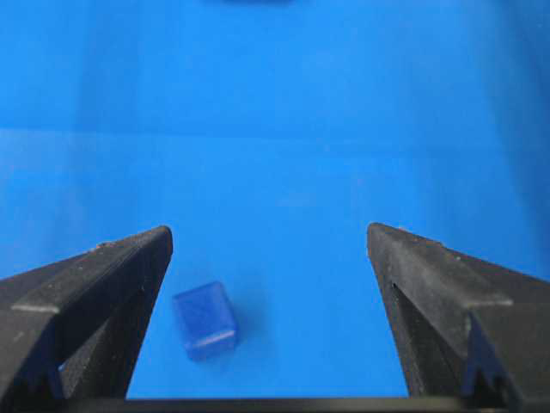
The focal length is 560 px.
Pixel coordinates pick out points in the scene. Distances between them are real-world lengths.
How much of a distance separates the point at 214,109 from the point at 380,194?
174 mm

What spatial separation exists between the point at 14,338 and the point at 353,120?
47.9 centimetres

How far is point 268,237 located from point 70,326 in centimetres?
37.2

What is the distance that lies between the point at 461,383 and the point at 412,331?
22mm

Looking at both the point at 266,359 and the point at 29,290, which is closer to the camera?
the point at 29,290

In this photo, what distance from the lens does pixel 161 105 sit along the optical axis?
1.729 feet

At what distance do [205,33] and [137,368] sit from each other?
0.34 m

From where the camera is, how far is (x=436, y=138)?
1.740ft

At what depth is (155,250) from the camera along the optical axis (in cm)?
14.4

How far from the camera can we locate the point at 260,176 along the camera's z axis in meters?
0.50

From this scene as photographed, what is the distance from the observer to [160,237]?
147 millimetres

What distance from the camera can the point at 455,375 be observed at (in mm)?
115

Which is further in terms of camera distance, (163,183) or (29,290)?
(163,183)

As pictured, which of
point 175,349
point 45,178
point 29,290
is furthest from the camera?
point 45,178

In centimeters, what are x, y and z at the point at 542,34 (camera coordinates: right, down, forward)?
(28.9, -19.1, 59.3)

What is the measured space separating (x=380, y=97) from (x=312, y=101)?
0.07 meters

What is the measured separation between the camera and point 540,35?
0.59 m

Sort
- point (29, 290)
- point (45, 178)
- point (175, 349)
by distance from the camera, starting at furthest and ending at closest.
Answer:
point (45, 178), point (175, 349), point (29, 290)

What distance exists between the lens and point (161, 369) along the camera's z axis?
411mm

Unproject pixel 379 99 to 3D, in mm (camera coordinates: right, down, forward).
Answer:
(106, -112, 547)

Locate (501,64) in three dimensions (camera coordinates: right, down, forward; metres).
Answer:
(0.236, -0.154, 0.573)

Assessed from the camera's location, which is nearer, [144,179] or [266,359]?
[266,359]

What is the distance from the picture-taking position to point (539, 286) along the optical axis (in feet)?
0.33
